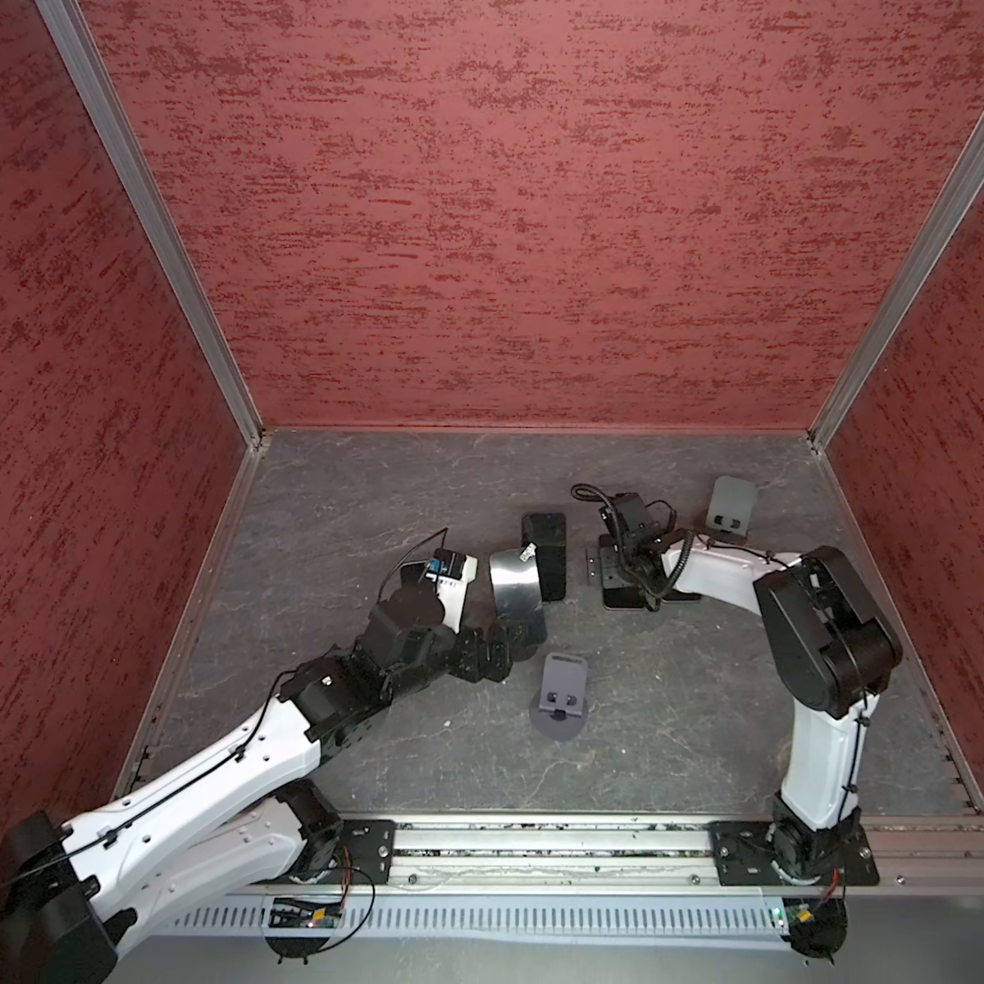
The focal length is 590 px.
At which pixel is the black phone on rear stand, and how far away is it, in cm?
(548, 533), 94.0 cm
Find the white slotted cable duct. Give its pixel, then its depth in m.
(236, 920), 0.716 m
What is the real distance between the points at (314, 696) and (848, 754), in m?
0.522
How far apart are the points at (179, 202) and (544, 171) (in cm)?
55.4
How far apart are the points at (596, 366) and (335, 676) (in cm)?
77.2
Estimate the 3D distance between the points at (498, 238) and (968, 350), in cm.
72.3
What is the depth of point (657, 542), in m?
0.762
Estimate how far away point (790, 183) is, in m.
0.874
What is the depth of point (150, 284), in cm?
92.5
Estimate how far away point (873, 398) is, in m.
1.111
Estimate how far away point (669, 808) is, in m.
0.796
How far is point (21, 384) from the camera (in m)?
0.681
